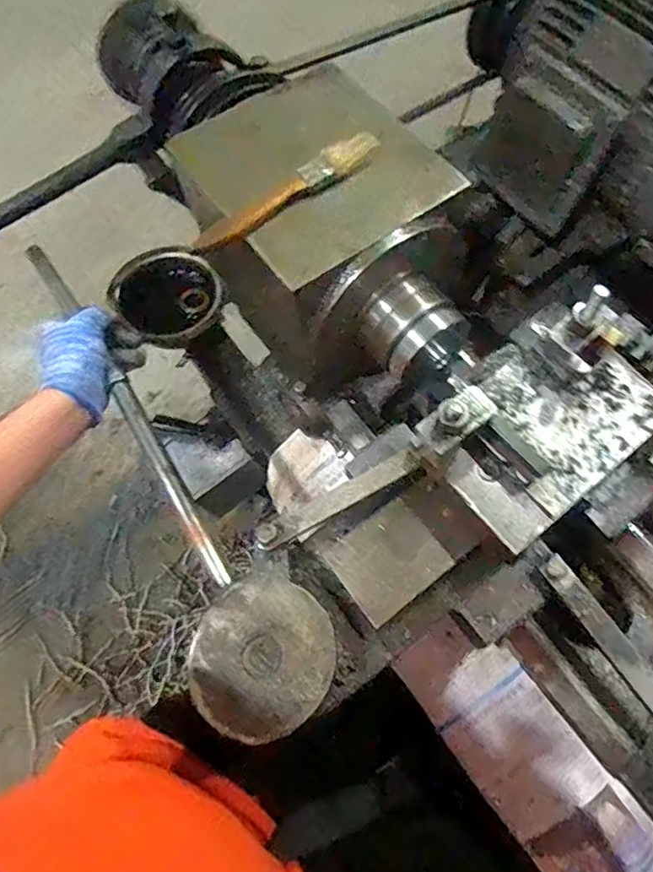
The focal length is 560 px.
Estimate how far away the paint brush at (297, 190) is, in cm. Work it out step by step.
Opposite edges: (192, 247), (377, 138)
Physical size across the line of sight ≈ 14.8 cm
Apparent size = sqrt((377 - 192)^2 + (247 - 138)^2) = 215 px
Depth = focal length * physical size / apparent size = 560 * 14.8 / 215 = 38.5 cm
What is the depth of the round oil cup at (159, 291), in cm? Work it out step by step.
Opposite edges: (124, 327), (210, 265)
Physical size across the line of sight ≈ 12.3 cm
Apparent size = sqrt((210 - 124)^2 + (327 - 265)^2) = 106 px
Depth = focal length * physical size / apparent size = 560 * 12.3 / 106 = 65.0 cm
